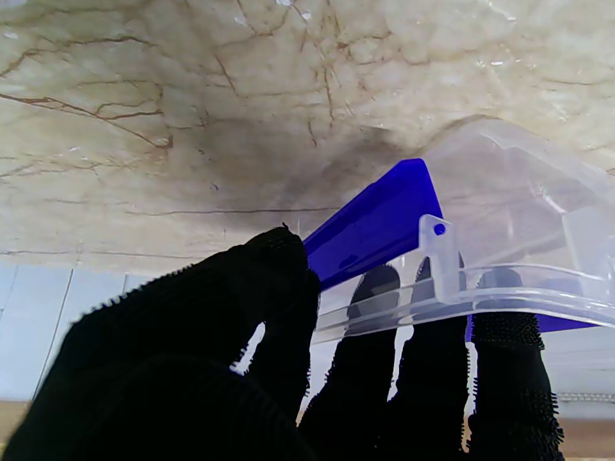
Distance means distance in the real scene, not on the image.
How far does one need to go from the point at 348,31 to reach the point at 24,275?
0.387 m

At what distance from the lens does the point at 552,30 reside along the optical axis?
0.293 ft

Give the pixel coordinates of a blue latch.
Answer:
(381,220)

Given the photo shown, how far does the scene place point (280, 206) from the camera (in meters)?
0.192

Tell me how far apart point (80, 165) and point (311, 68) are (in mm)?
127

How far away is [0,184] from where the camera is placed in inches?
7.85

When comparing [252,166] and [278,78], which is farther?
[252,166]

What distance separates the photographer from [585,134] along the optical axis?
121 mm

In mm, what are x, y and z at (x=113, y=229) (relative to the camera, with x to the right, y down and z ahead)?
(-129, 0, 244)

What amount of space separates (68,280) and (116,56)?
1.006 feet

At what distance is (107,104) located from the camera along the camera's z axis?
0.439ft

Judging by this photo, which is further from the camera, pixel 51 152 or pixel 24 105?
pixel 51 152

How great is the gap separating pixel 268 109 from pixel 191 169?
5.8 centimetres

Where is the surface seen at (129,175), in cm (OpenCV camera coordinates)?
(-8.6, -2.7, 17.8)

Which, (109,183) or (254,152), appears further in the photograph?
(109,183)

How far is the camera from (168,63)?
4.48 inches

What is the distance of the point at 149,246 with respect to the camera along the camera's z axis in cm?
26.7

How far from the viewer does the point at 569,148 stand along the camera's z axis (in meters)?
0.127
